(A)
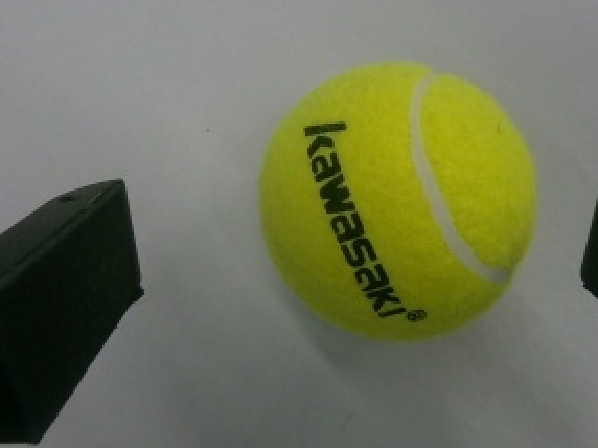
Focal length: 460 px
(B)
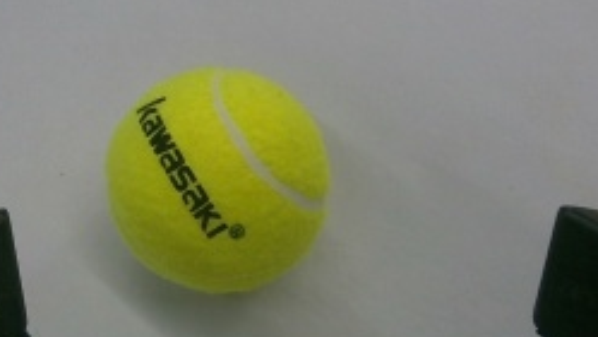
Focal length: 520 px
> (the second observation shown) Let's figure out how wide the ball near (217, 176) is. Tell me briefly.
6.0 cm
